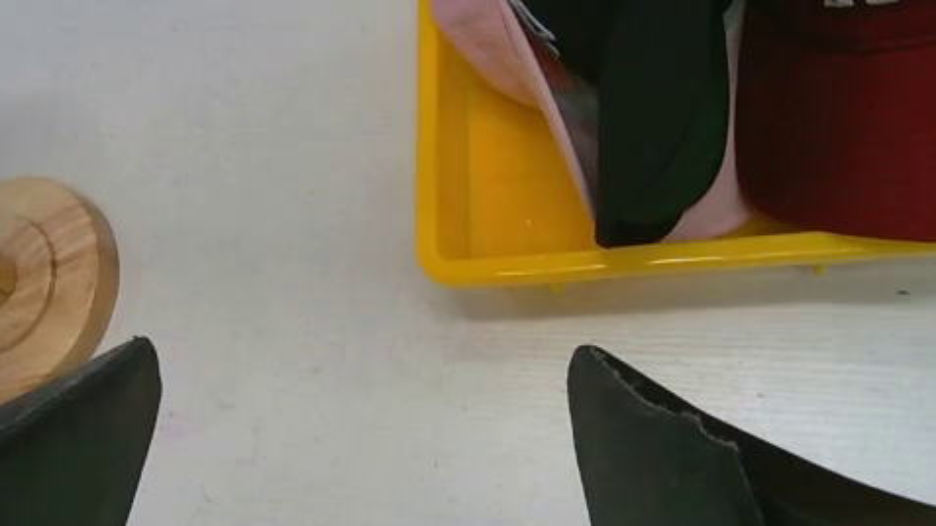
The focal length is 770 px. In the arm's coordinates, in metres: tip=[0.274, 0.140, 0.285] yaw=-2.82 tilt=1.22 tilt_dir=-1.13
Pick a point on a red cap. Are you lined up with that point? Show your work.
Red cap: at (885, 52)
Where the gripper would land if lowered vertically: (547, 466)
Error right in the image ≈ 0.156 m
Error up in the image ≈ 0.152 m
Image right, in the arm's axes = (cos(yaw), sin(yaw)) = (cos(-2.82), sin(-2.82)) = (-0.949, -0.316)
Image up, in the arm's axes = (-sin(yaw), cos(yaw)) = (0.316, -0.949)
Move = error right · image right + error up · image up = 0.156 · (-0.949, -0.316) + 0.152 · (0.316, -0.949) = (-0.100, -0.194) m
New position = tip + move = (0.274, 0.140) + (-0.100, -0.194) = (0.174, -0.054) m
Length of the move = √((-0.100)² + (-0.194)²) = 0.218 m
Lined up (within 0.02 m)? 0.218 ≥ 0.02, so no
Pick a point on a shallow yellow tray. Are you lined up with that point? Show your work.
Shallow yellow tray: at (501, 216)
Where the gripper would land if lowered vertically: (547, 466)
Error right in the image ≈ -0.018 m
Error up in the image ≈ 0.136 m
Image right, in the arm's axes = (cos(yaw), sin(yaw)) = (cos(-2.82), sin(-2.82)) = (-0.949, -0.316)
Image up, in the arm's axes = (-sin(yaw), cos(yaw)) = (0.316, -0.949)
Move = error right · image right + error up · image up = -0.018 · (-0.949, -0.316) + 0.136 · (0.316, -0.949) = (0.060, -0.123) m
New position = tip + move = (0.274, 0.140) + (0.060, -0.123) = (0.334, 0.017) m
Length of the move = √(0.060² + (-0.123)²) = 0.137 m
Lined up (within 0.02 m)? 0.137 ≥ 0.02, so no
